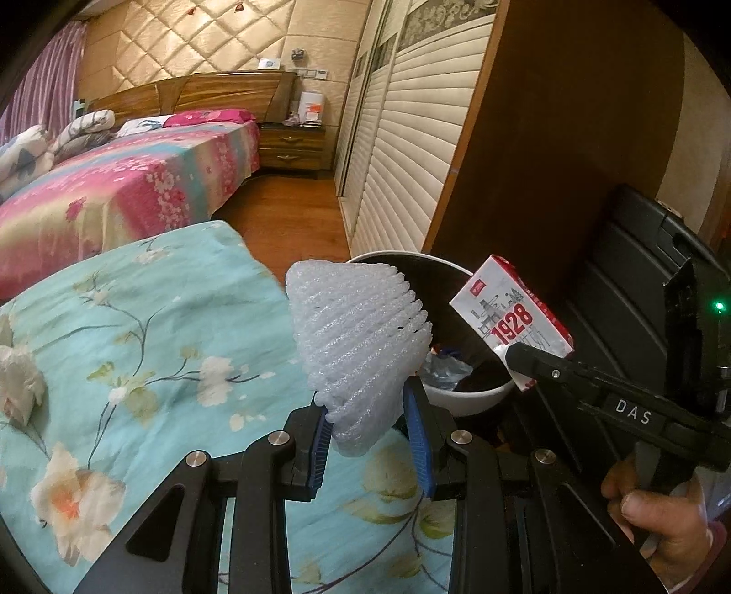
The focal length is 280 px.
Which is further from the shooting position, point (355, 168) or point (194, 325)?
point (355, 168)

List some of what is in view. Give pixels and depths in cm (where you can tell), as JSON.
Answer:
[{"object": "floral turquoise cloth", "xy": [151, 347], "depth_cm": 17.2}, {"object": "pink bed", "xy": [114, 192]}, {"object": "louvred wardrobe", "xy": [402, 137], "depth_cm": 68.7}, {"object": "dark wooden cabinet", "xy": [548, 151], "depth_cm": 32.1}, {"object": "white trash bin", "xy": [475, 398]}, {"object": "carton", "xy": [512, 315], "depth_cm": 18.4}]

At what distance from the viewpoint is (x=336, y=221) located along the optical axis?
1503mm

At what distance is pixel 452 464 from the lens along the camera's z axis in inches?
2.78

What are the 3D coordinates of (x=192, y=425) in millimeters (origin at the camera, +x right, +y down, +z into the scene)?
(-105, 66, 145)

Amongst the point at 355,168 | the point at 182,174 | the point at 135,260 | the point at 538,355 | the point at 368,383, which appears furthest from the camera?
the point at 355,168

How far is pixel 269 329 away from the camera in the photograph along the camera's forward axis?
0.696 ft

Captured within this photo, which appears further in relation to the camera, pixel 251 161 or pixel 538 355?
pixel 251 161

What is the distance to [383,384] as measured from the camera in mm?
111

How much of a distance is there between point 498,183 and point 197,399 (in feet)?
1.41

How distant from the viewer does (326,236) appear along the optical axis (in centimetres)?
134.7

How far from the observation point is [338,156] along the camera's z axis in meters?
1.80

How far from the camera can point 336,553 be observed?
0.364 feet

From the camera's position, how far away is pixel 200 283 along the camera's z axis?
0.768 ft

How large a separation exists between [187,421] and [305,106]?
217.3 cm

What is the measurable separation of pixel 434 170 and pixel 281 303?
0.45m

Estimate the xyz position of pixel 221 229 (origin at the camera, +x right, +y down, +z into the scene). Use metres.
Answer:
(-0.177, -0.105, 0.313)

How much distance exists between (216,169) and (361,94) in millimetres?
853
